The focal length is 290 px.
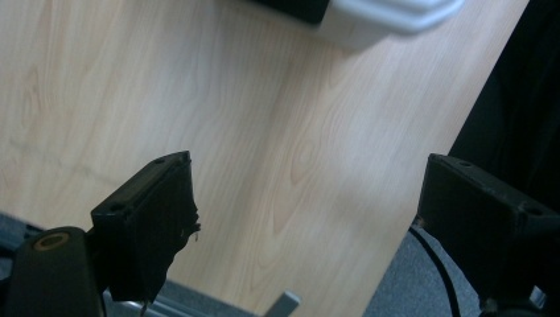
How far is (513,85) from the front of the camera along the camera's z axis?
0.28 metres

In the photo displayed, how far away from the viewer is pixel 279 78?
10.69 inches

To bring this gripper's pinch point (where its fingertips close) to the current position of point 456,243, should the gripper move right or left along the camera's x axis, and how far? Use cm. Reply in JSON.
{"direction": "right", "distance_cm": 4.2}

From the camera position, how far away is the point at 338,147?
278 millimetres

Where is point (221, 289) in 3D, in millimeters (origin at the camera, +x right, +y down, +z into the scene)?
(-65, 144, 313)

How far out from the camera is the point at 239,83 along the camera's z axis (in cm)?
27.5

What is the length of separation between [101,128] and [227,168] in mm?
137

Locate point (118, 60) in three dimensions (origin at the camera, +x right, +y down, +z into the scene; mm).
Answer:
(-159, -97, 279)

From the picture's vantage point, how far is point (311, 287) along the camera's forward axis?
30.5 cm

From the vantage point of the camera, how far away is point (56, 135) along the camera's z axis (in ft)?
0.97

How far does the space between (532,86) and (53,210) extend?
0.50 m

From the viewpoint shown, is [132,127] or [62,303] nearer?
[62,303]

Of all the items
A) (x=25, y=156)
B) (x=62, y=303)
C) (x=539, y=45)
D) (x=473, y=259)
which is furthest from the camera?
(x=25, y=156)

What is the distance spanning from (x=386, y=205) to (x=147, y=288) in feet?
0.84

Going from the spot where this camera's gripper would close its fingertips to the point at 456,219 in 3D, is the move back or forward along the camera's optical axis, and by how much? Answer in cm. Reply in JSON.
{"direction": "back", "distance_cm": 3.1}

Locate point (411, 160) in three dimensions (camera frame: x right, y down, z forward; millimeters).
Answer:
(126, 2, 275)

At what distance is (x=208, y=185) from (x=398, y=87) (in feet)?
0.68

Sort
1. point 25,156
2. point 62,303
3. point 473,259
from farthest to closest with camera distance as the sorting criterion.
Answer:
point 25,156 > point 473,259 > point 62,303

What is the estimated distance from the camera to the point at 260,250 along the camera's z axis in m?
0.30

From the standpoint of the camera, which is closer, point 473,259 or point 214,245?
point 473,259

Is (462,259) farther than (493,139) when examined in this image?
No

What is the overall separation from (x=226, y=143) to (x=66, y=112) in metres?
0.17

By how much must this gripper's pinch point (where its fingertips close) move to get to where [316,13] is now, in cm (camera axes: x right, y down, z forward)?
(0.7, -7.4, 1.8)

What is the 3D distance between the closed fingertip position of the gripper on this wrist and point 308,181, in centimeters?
17.4

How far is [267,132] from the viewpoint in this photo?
0.922 ft

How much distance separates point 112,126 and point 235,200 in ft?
0.48

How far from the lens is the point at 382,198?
283mm
